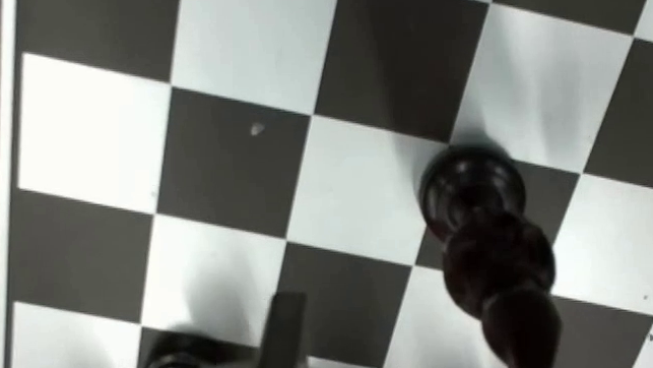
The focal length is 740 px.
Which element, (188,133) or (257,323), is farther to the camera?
(257,323)

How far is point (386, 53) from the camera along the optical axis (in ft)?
0.66

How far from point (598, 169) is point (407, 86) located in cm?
6.0

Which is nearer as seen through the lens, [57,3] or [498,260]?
[498,260]

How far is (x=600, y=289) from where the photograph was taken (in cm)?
22.4

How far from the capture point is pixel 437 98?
0.675 ft

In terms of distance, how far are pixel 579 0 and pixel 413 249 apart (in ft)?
0.27

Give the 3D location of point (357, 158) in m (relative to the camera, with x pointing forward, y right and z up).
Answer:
(0.214, 0.009, 0.007)

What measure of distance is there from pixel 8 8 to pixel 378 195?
0.11 m

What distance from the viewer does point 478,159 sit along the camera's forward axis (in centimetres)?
20.2

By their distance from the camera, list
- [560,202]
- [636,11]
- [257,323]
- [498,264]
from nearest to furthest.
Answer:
1. [498,264]
2. [636,11]
3. [560,202]
4. [257,323]

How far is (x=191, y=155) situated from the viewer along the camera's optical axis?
21.6 centimetres

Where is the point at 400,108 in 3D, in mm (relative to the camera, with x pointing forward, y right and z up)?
(207, 21, 21)

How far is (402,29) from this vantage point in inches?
7.86

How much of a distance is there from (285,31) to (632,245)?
119mm

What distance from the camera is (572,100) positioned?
0.669 feet

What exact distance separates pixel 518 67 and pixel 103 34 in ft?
0.36

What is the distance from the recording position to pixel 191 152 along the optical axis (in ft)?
0.71

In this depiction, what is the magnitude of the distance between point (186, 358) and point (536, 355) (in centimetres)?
12.8

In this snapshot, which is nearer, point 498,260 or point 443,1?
point 498,260

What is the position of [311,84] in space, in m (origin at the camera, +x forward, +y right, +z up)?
(0.206, -0.004, 0.027)

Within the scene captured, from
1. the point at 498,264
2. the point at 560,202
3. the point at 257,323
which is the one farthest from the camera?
the point at 257,323

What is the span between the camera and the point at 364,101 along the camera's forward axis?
8.16 inches
